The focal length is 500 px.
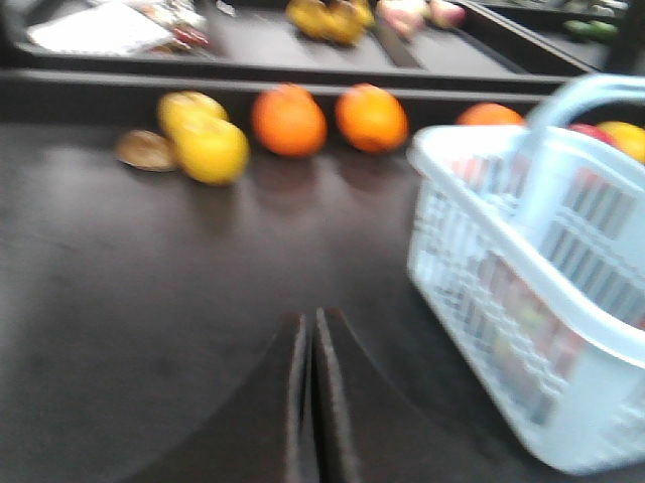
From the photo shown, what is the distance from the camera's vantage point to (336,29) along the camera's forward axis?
4.107 feet

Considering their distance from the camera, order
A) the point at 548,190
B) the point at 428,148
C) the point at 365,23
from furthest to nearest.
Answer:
the point at 365,23
the point at 548,190
the point at 428,148

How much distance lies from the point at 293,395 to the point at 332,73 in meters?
0.826

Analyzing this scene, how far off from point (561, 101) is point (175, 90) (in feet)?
1.835

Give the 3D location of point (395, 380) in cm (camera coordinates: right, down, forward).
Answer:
(7.3, 13.1, 41.1)

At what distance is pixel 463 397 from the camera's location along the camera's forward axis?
15.84 inches

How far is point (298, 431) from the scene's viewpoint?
7.8cm

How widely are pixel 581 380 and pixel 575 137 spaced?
27.1 cm

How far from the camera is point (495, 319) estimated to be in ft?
1.231

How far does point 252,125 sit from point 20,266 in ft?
1.313

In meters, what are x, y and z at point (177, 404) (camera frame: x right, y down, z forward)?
(-0.097, 0.136, 0.375)

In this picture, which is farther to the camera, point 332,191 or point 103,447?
point 332,191

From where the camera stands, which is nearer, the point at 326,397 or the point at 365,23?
the point at 326,397

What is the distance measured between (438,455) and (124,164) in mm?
675

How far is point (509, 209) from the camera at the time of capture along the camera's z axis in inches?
20.32

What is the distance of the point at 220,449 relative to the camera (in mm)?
64

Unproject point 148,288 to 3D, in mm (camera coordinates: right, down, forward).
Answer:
(-152, 63, 475)

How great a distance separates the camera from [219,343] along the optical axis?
0.427 meters

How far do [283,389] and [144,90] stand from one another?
724 millimetres

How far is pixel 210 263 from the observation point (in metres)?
0.518

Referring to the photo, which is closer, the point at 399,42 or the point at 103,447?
the point at 103,447

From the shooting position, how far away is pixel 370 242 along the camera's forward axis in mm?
580

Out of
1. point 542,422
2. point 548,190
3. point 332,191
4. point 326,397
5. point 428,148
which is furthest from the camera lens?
point 332,191
